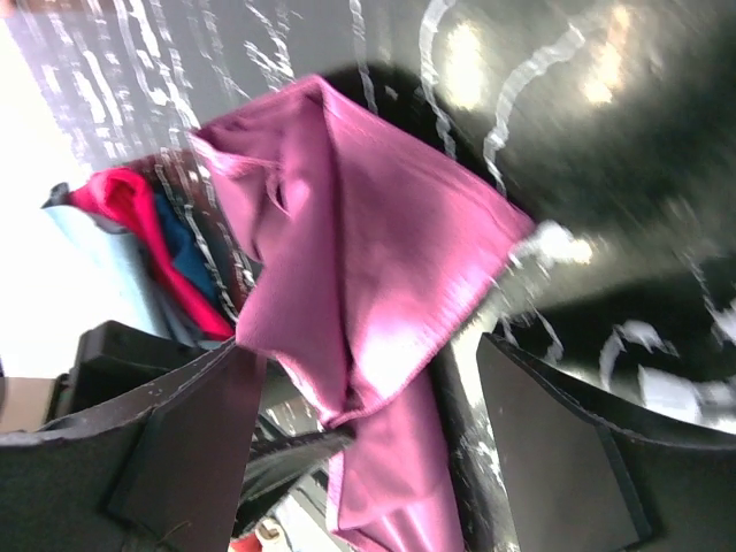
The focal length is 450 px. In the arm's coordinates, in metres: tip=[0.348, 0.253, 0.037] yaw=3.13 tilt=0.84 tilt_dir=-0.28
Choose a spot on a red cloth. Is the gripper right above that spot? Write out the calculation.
Red cloth: at (119, 194)
Where the gripper would land: (393, 321)
Gap right in the picture ≈ -0.270 m
Gap up in the picture ≈ -0.047 m (measured in the arm's xy plane; from this camera angle, the point appears above the landing spot)
Picture right, in the arm's axes = (cos(yaw), sin(yaw)) = (cos(3.13), sin(3.13)) = (-1.000, 0.012)
Picture up, in the arm's axes = (-sin(yaw), cos(yaw)) = (-0.012, -1.000)
Move = gap right · picture right + gap up · picture up = -0.270 · (-1.000, 0.012) + (-0.047) · (-0.012, -1.000) = (0.271, 0.044) m
Goal = tip + move = (0.348, 0.253) + (0.271, 0.044) = (0.619, 0.297) m
Distance to move = √(0.271² + 0.044²) = 0.275 m
Lined up (within 0.02 m)? 0.275 ≥ 0.02, so no
